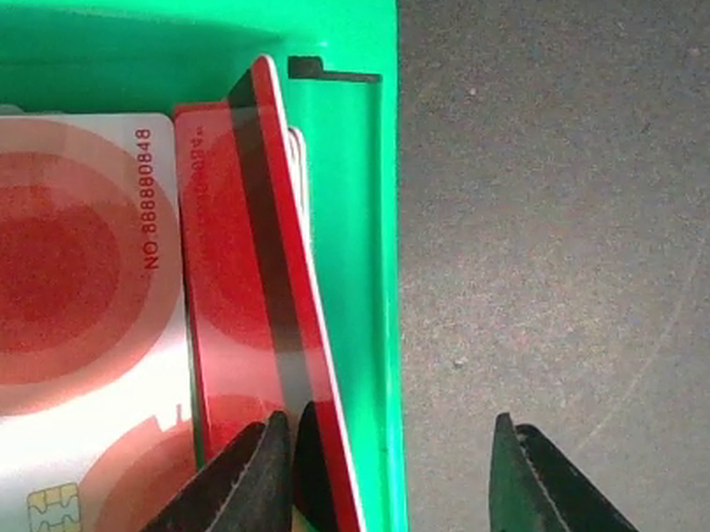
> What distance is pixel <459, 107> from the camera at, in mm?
147
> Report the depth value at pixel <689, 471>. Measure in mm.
183
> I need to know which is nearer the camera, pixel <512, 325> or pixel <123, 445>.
pixel <123, 445>
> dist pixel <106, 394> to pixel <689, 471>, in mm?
149
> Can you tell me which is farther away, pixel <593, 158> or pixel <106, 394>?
pixel <593, 158>
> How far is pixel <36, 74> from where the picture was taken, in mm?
114
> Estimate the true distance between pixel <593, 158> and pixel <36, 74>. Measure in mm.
116
